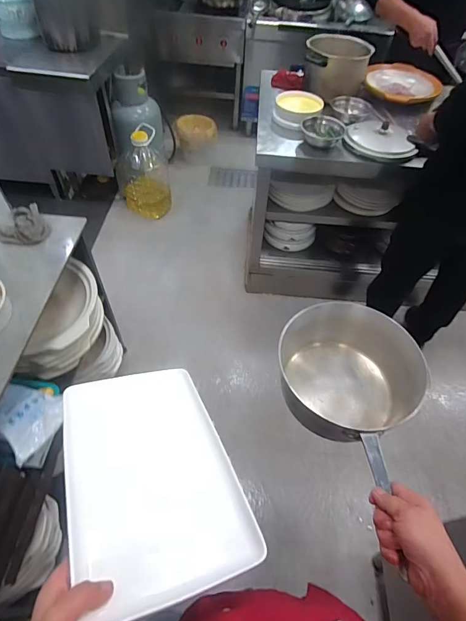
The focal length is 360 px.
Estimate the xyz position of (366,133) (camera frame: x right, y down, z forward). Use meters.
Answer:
(0.518, -0.685, 1.400)

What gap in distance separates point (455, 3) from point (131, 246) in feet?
6.562

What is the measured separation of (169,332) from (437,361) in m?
1.394

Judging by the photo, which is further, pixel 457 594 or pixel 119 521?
pixel 119 521

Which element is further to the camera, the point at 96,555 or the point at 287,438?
the point at 287,438

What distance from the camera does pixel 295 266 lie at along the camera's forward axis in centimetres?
192.1

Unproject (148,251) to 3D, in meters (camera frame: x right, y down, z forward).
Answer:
(-0.513, -0.358, 2.214)

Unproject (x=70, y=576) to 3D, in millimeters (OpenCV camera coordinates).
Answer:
(-160, 262, 352)

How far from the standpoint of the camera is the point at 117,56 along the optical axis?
81.41 inches

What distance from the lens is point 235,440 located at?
59.34 inches

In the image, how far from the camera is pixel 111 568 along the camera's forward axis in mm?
370

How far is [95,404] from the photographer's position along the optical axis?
1.786ft

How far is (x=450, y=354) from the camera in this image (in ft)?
6.054

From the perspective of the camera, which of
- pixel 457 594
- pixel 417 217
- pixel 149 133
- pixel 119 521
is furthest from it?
pixel 149 133

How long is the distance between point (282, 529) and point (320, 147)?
1.468m

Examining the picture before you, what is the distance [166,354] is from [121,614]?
138.6cm

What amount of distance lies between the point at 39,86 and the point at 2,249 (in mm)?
1453

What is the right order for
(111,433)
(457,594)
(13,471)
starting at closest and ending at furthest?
(457,594) < (111,433) < (13,471)

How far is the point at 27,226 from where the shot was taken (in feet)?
3.487

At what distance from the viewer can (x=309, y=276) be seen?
76.56 inches

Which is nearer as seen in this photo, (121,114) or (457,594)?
(457,594)

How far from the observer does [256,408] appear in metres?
1.584

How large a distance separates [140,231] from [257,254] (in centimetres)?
90.6
